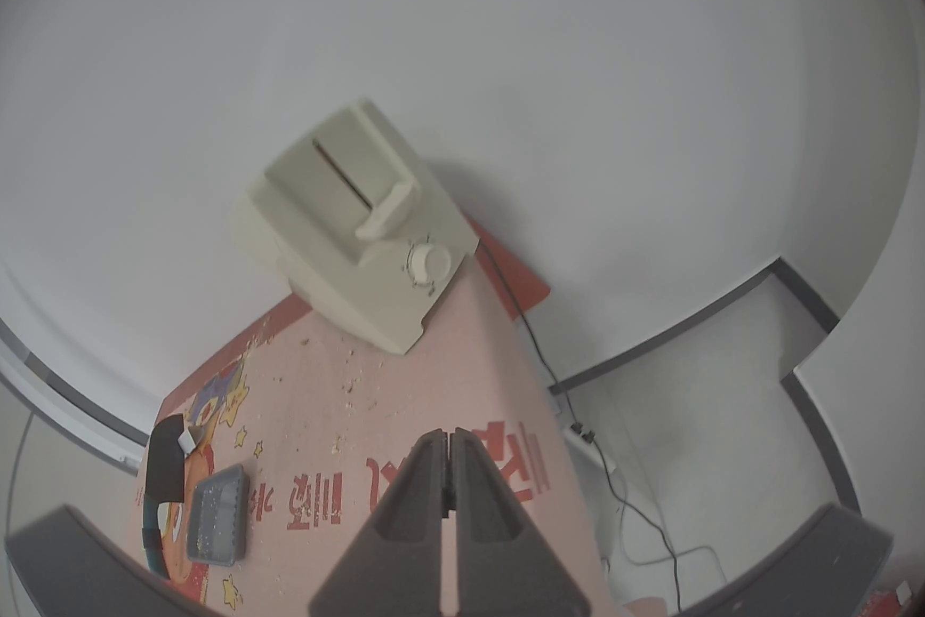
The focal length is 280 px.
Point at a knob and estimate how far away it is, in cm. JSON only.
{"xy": [428, 258], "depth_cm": 18.7}
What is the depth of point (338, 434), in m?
0.197
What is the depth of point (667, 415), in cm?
67.5
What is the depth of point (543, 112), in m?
0.295
